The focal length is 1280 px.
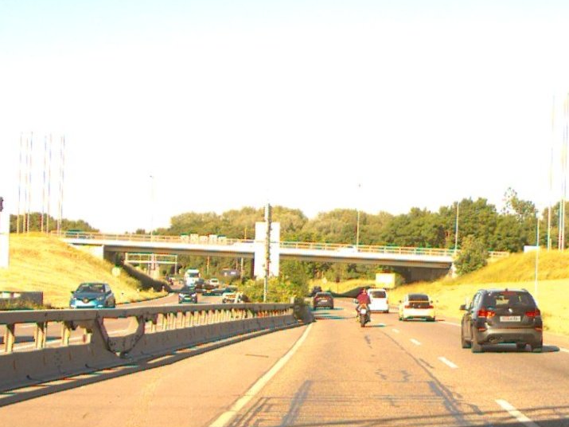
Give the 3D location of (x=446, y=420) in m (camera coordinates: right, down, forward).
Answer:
(1.91, 2.32, 14.99)

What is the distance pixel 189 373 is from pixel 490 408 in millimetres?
6805

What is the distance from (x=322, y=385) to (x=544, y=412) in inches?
206

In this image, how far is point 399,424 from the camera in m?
14.4

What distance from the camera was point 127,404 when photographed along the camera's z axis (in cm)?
1585

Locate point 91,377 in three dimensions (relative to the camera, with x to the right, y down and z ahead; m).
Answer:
(-2.89, 2.35, 19.59)

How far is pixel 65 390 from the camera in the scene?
55.9 ft

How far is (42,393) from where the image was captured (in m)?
16.3

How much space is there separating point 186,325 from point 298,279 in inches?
1871

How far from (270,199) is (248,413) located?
53903 mm

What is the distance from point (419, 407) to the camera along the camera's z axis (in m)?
16.4

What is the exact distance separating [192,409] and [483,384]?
655 centimetres

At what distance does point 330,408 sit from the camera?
646 inches

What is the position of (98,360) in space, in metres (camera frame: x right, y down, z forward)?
(-3.03, 2.28, 21.27)

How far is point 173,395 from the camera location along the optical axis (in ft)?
57.0

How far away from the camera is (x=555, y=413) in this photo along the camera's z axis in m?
15.7

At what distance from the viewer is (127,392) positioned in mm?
17438
